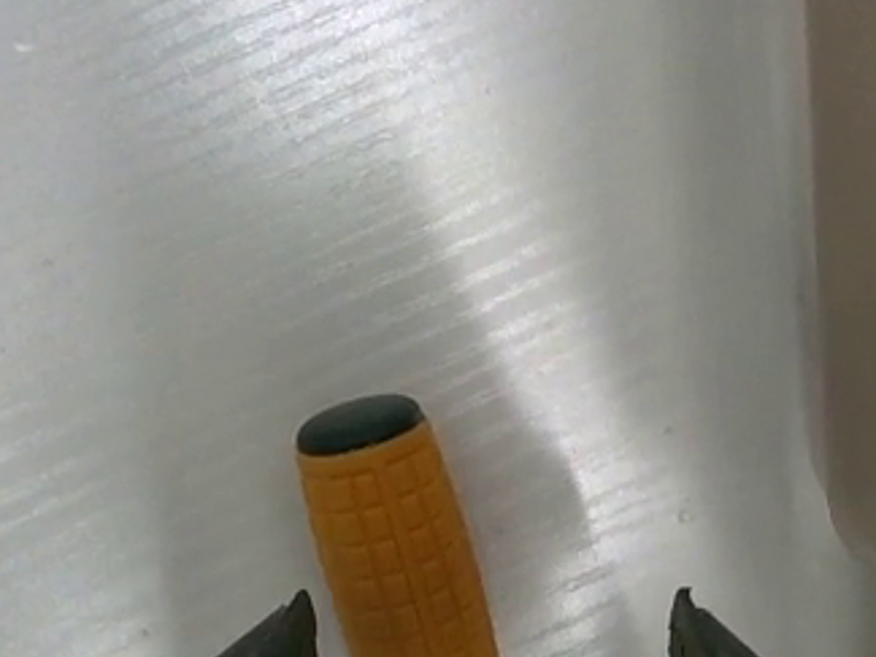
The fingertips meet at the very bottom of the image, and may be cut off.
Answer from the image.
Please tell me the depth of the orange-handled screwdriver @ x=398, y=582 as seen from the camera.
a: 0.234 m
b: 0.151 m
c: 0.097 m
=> b: 0.151 m
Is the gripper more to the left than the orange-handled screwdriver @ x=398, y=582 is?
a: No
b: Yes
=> a: No
